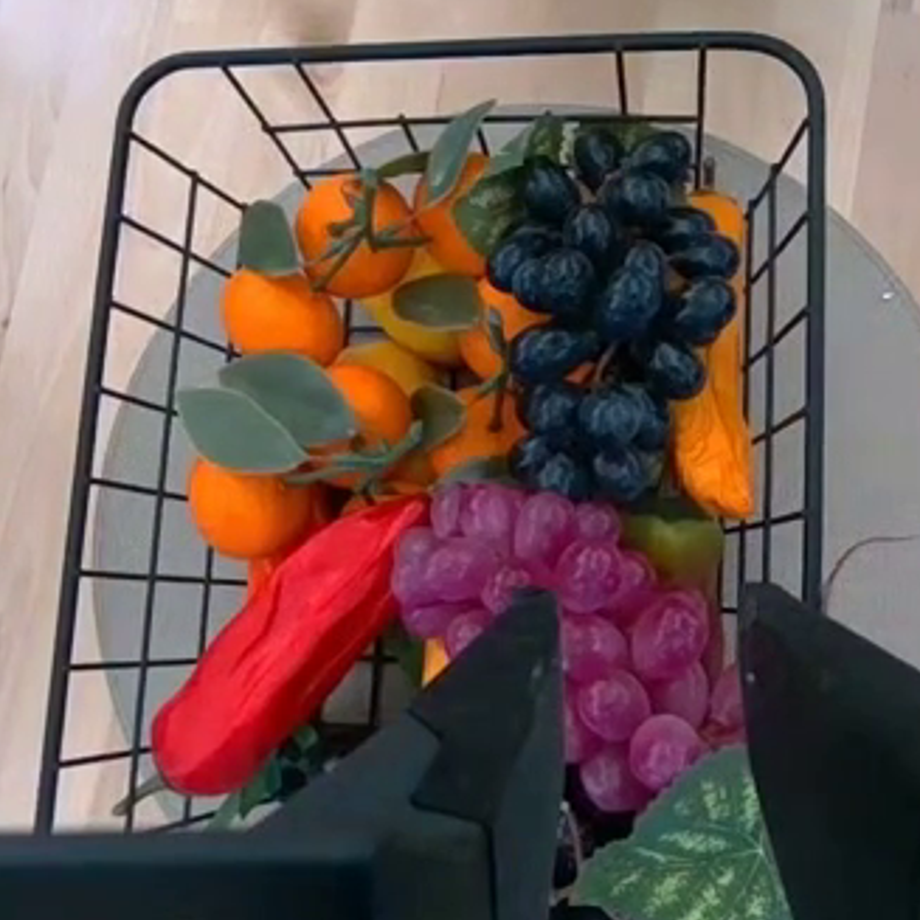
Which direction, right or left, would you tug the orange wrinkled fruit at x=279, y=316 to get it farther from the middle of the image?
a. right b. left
b. left
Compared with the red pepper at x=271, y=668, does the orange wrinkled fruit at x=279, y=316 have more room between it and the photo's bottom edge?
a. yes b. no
a. yes
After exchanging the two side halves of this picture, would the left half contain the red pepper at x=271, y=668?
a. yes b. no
b. no
